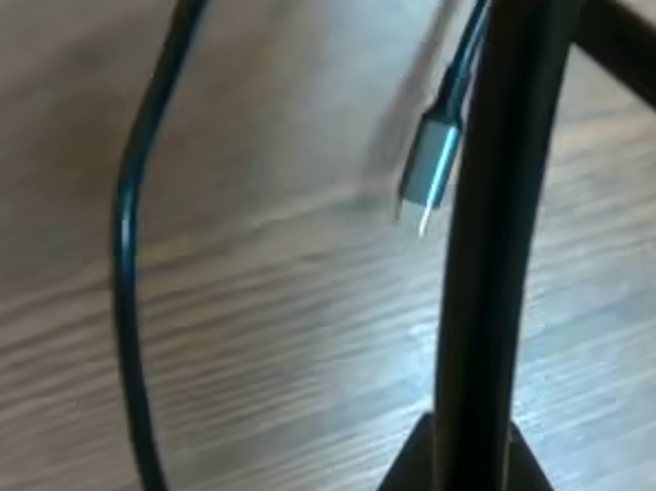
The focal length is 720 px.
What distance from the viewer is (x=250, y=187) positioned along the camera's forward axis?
22.4 centimetres

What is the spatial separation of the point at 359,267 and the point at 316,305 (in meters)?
0.02

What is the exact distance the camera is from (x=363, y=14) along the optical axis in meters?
0.21

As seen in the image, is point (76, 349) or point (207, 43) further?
point (76, 349)

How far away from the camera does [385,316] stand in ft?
0.79

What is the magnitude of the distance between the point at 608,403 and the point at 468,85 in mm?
129

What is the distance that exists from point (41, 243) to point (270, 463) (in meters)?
0.10

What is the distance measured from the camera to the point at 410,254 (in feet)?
0.76

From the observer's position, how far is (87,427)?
251 millimetres

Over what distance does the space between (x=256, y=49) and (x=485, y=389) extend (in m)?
0.17

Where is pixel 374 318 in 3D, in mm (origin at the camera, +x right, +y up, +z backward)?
(16, -24, -240)

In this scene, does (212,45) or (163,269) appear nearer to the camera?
(212,45)

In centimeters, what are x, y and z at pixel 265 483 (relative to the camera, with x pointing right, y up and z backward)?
(-1.9, -8.0, -26.0)

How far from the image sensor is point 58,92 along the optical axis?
214 millimetres

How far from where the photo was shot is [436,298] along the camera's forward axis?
23.8 cm

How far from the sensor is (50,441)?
0.25 meters

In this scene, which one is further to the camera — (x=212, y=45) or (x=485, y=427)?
(x=212, y=45)
